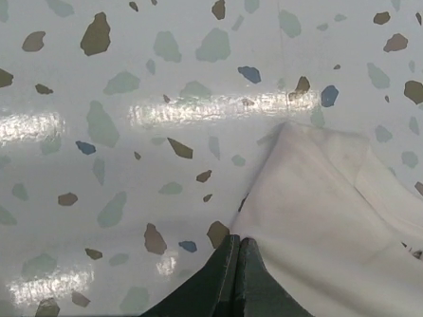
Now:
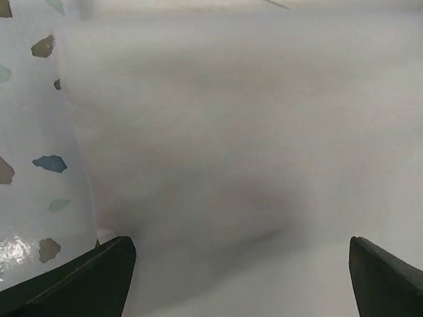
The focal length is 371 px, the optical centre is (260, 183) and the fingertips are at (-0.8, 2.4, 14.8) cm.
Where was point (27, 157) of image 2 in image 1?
[176, 240]
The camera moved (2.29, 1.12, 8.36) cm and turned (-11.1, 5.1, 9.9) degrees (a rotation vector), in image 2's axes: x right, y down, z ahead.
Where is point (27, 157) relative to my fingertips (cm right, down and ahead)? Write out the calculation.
Same point in image 1: (176, 240)
Lens distortion: small
With the camera's turn undone = (176, 240) rotated by (11.1, -5.1, -9.9) degrees = (147, 185)
Parallax in x = 147 - 27 = 120 px
Pixels from centre = 147 - 260 = -113 px
Depth = (focal length * move right - pixels from centre * move ahead) / parallax = (371 * 2.29 - (-113) * 8.36) / 120 = (849.59 - (-944.68)) / 120 = 1794.27 / 120 = 15.0 cm
Right of the camera = (x - centre x) * depth / focal length = (27 - 260) * 15.0 / 371 = -9.4 cm
Down from the camera = (y - centre y) * depth / focal length = (157 - 183) * 15.0 / 371 = -1.1 cm
From the fingertips = (right, down, depth) - fingertips = (-9.4, -1.1, 15.0) - (-0.8, 2.4, 14.8) = (-8.6, -3.5, 0.2) cm
Would the fingertips close on that exact spot? no
